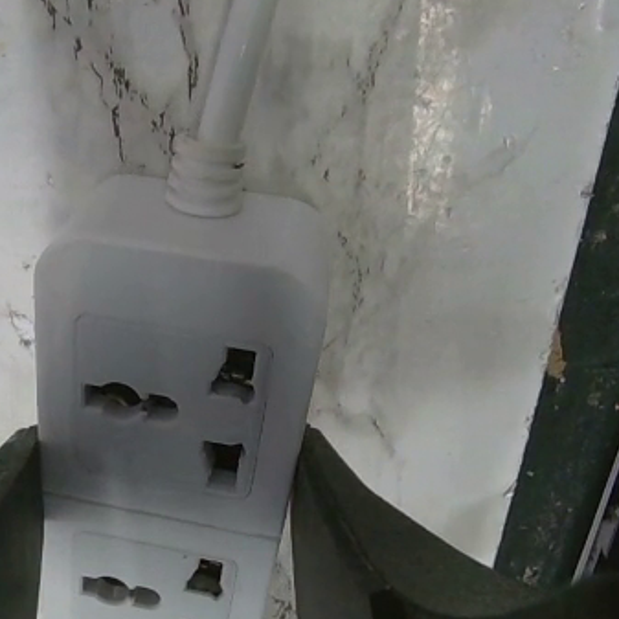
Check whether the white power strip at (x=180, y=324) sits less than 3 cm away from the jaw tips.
no
